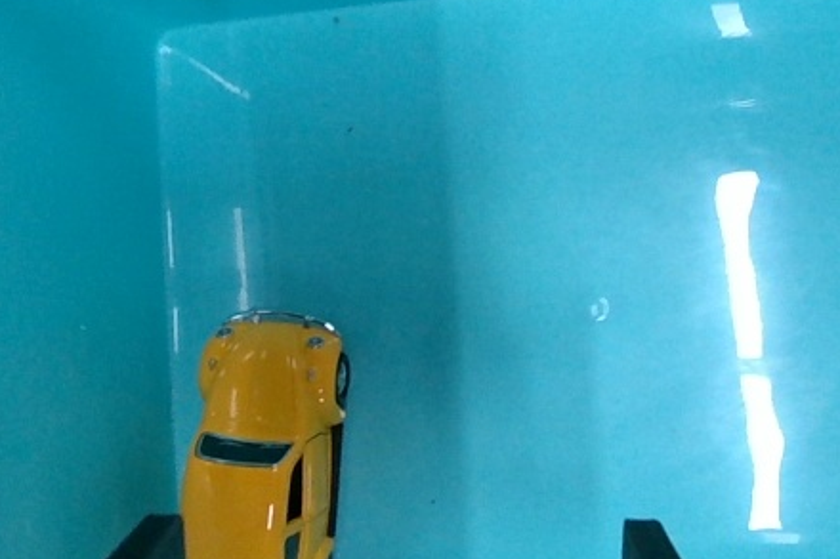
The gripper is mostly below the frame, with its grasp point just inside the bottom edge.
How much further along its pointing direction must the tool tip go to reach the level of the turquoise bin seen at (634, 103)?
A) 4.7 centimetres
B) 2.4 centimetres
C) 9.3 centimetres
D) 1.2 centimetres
C
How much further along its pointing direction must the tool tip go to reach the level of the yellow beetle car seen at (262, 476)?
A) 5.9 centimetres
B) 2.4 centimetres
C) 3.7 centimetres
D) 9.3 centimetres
A
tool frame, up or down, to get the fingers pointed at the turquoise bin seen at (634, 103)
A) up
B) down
A
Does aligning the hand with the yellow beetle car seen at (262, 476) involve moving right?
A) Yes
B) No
B
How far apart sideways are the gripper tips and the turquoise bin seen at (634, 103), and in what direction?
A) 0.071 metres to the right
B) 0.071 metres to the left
A
